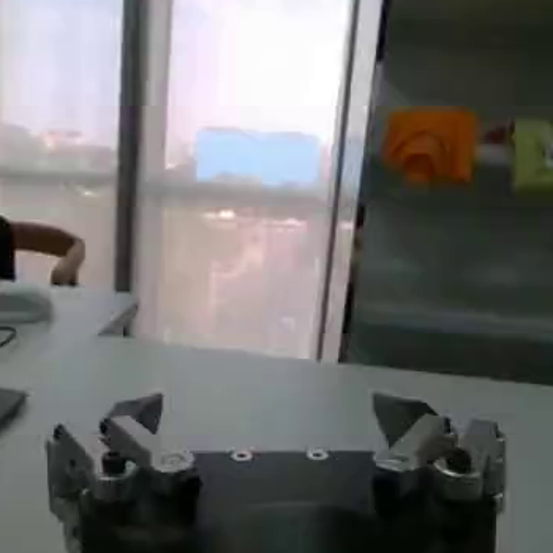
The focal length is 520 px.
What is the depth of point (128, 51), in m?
1.69
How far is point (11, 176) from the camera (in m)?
1.85
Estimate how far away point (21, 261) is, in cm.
183.4
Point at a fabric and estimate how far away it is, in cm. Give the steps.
Position in the image: (428, 149)
Edges: (383, 146), (474, 146)
Apparent span = 474 - 383 = 91 px
Actual span ≈ 18.2 cm
Distance = focal length * actual span / apparent span = 520 * 18.2 / 91 = 104.0 cm
